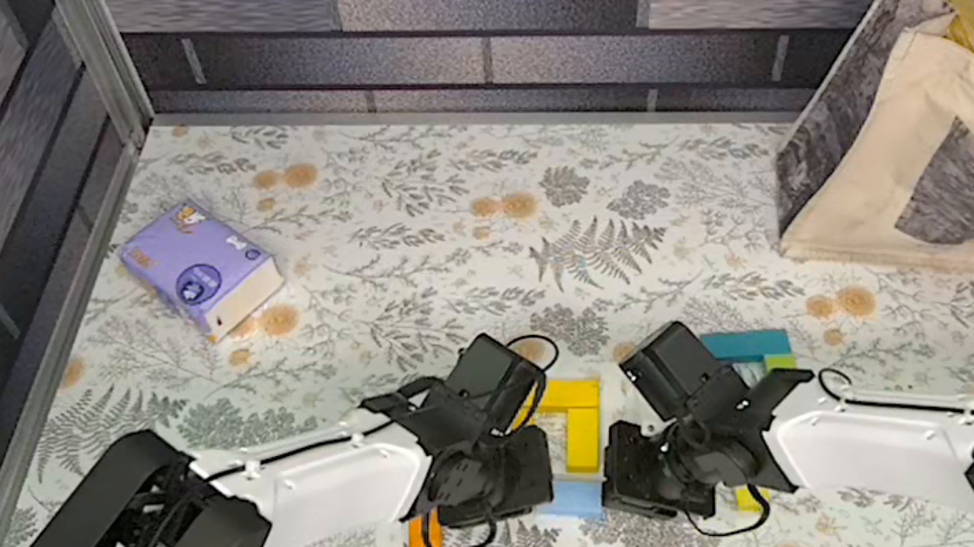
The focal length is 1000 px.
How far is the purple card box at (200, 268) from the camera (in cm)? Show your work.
Physical size ≈ 10.0 cm
Endpoints: (165, 303), (236, 232)
Apparent size = √((236 − 165)² + (303 − 232)²) = 100 px
Distance = focal length × physical size ÷ apparent size = 1000 × 10.0 ÷ 100 = 100.0 cm
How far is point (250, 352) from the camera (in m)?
1.028
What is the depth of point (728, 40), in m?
1.197
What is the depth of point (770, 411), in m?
0.688
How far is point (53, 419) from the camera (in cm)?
97.8
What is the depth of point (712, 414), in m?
0.750
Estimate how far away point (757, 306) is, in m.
1.064
